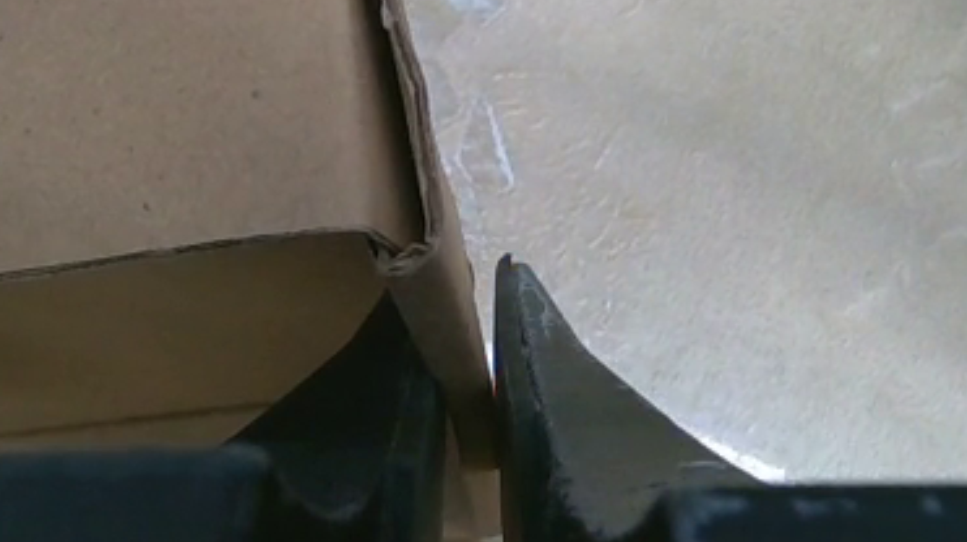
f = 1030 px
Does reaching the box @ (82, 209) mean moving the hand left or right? Left.
